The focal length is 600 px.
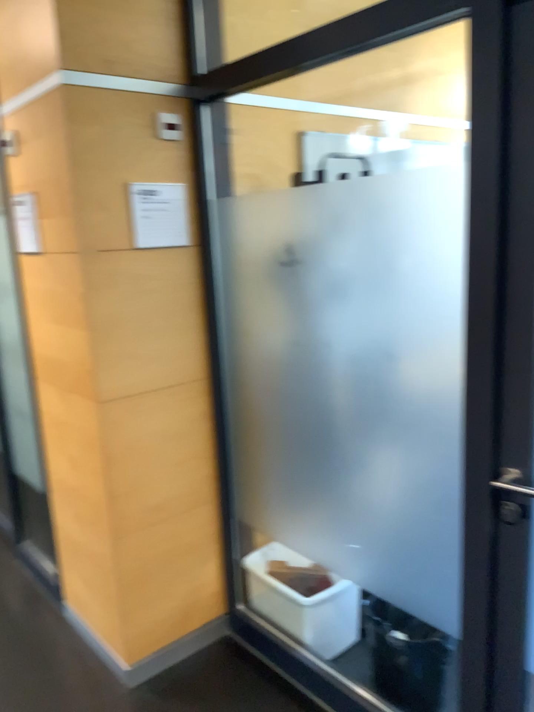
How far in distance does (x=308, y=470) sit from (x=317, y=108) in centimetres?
148

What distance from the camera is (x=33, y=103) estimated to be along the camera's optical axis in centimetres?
207

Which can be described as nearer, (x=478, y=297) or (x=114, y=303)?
(x=478, y=297)

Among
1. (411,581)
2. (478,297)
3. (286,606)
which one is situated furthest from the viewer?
(286,606)

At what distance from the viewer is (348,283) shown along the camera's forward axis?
5.66ft

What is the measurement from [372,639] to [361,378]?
1.07 meters

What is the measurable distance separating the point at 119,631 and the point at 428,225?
1822 mm

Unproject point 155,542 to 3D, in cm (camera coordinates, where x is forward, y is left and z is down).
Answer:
(219, 40, 71)

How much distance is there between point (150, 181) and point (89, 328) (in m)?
0.54

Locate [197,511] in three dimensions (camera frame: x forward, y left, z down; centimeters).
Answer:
(230, 26, 63)

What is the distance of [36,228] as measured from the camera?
7.44 ft

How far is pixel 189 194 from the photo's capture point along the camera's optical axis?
6.92ft

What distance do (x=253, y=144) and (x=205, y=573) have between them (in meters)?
1.67

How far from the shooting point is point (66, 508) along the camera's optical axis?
8.13 feet

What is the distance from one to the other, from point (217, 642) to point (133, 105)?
2.06 m

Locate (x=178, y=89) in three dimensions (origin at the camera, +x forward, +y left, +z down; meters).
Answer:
(2.02, 0.30, -0.88)

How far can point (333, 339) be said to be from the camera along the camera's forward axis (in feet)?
5.94

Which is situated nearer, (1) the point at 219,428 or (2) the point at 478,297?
(2) the point at 478,297

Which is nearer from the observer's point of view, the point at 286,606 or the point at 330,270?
the point at 330,270

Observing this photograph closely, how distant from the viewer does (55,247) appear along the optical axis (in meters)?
2.19

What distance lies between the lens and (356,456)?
5.96 feet

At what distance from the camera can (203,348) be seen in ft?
7.32

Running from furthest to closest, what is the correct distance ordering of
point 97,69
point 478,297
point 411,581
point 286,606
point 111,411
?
point 286,606 > point 111,411 > point 97,69 > point 411,581 > point 478,297
